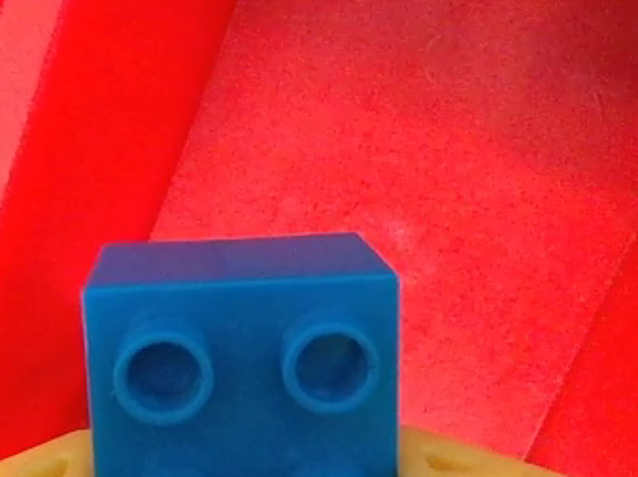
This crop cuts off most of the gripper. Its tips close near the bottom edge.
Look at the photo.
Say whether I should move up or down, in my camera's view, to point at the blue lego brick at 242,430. up
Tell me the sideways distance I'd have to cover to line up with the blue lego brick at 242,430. 0.1 cm left
